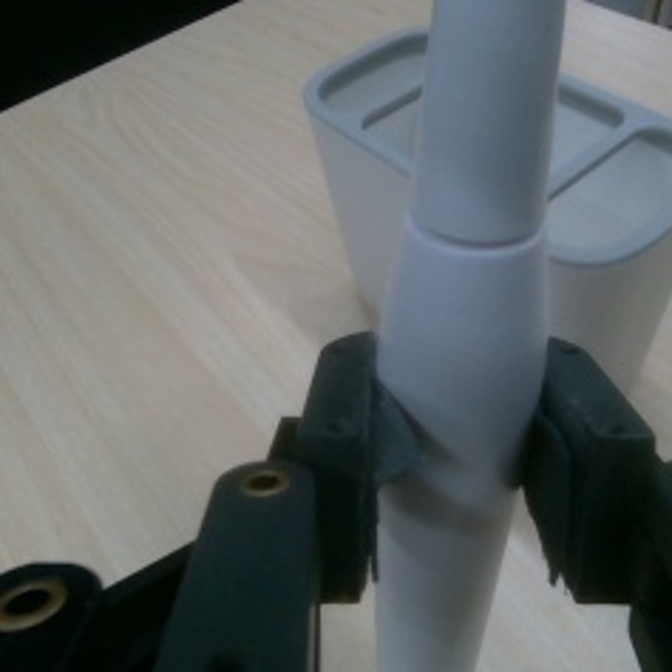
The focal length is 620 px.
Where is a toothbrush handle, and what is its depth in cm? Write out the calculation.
Location: (466, 341)
Edge pixels: (378, 334), (545, 344)
Size in pixels = sqrt((545 - 378)^2 + (344 - 334)^2) = 167 px
Physical size ≈ 2.3 cm
Distance = focal length * physical size / size in pixels = 620 * 2.3 / 167 = 8.5 cm
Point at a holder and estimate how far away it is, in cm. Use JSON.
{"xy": [625, 256], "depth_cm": 17.0}
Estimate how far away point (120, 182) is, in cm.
40.7
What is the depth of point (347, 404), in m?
0.080
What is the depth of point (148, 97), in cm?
46.9
